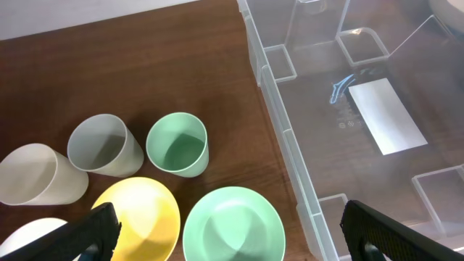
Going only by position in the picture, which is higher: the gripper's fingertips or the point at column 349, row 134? The point at column 349, row 134.
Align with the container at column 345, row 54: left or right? Right.
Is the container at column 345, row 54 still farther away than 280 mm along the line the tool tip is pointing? Yes.
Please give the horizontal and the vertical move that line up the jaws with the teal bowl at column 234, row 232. 3 mm to the right / 192 mm down.
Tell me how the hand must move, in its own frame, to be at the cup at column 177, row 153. 85 mm to the left / 120 mm down / 242 mm forward.
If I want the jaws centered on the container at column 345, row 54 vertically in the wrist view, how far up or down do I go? 11 mm up.
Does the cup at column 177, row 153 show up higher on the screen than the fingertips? Yes.
